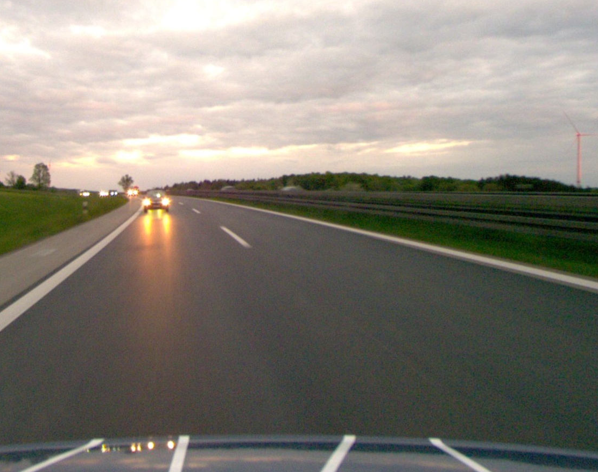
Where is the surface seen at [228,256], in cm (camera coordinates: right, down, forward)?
(-182, 48, 1185)

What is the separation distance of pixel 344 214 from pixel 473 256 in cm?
1134

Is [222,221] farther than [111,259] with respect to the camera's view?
Yes

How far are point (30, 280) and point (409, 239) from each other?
9.89m

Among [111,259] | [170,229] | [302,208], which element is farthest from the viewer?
[302,208]

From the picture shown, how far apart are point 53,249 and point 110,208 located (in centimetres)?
2356

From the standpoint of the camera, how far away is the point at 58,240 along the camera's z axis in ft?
49.5

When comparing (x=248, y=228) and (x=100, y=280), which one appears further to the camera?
(x=248, y=228)

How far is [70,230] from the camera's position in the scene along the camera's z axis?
18.2 metres

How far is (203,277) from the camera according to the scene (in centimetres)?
892

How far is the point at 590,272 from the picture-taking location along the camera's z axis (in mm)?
9286

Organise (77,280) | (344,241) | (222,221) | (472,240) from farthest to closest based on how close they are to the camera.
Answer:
(222,221) → (344,241) → (472,240) → (77,280)

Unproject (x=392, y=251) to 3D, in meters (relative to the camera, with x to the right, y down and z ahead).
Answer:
(2.00, 0.33, 12.58)

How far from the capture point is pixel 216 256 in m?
11.8

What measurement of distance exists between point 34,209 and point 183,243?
44.5 feet

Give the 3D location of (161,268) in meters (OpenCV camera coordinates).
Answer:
(-2.89, 0.69, 9.81)

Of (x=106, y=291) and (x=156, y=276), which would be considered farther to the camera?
(x=156, y=276)

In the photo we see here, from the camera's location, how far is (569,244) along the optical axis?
9.44 metres

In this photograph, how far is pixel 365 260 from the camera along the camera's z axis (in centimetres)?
1121

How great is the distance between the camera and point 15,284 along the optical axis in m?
8.02

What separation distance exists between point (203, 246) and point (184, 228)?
602 centimetres

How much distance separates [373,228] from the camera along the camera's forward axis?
17.3m

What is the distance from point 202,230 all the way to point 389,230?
6.80 metres
